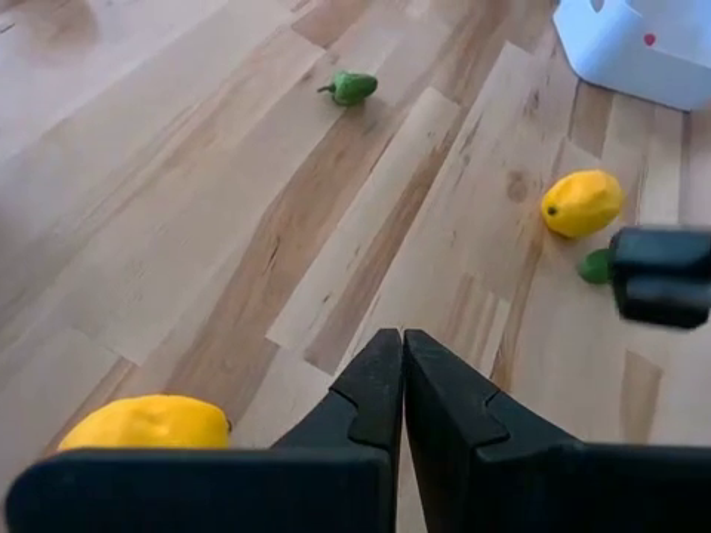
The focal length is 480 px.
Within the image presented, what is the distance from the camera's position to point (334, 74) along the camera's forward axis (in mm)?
395

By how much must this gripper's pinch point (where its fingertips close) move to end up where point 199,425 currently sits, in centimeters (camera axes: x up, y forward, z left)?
(-4.7, 9.1, 7.7)

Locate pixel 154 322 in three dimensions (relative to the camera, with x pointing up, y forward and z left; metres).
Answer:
(-0.029, 0.254, 0.106)

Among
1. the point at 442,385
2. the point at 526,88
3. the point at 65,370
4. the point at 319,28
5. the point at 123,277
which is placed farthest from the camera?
the point at 526,88

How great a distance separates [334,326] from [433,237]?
10.5 centimetres

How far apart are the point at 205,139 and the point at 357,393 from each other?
29.0 centimetres

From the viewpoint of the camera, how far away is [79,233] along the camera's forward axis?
265 mm

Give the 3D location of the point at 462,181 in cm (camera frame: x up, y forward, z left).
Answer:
(6.7, 37.8, -8.5)

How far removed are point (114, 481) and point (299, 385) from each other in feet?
0.766

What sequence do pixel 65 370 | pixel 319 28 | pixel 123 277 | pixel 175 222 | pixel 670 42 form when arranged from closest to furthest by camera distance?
pixel 65 370 → pixel 123 277 → pixel 175 222 → pixel 319 28 → pixel 670 42

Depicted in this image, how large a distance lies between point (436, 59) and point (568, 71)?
0.546 feet

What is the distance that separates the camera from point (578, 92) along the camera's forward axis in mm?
497

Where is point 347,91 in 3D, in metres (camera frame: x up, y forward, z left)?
(0.134, 0.367, 0.006)

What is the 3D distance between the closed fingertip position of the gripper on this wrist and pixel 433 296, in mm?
210

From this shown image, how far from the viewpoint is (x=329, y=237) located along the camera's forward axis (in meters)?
0.314

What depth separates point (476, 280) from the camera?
0.334 m

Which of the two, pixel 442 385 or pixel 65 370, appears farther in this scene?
pixel 65 370

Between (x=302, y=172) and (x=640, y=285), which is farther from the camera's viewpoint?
(x=302, y=172)

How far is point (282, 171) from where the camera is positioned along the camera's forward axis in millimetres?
329

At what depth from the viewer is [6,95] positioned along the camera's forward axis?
0.293 m

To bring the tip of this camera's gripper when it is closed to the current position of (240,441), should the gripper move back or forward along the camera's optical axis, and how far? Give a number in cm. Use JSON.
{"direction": "forward", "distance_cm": 12.9}

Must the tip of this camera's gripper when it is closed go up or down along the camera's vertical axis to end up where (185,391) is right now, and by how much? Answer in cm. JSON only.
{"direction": "down", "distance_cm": 4.3}

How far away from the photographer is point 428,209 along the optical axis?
35.3 cm

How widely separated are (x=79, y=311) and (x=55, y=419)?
2.13 inches

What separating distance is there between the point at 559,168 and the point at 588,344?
169 mm

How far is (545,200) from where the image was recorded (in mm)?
369

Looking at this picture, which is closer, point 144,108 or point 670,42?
point 144,108
